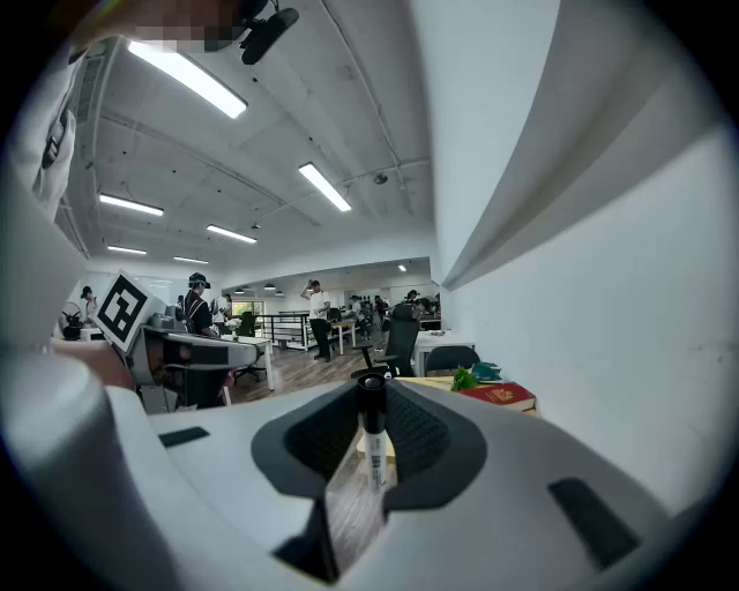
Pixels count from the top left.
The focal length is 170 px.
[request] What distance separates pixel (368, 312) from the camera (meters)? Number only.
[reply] 5.431
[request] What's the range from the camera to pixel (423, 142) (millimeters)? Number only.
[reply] 1770
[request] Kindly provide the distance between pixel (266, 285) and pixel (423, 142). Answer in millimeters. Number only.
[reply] 5736
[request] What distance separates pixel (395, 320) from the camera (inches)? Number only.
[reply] 78.5
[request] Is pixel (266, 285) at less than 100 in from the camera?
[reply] No
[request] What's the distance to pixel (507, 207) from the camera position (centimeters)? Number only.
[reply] 51.2
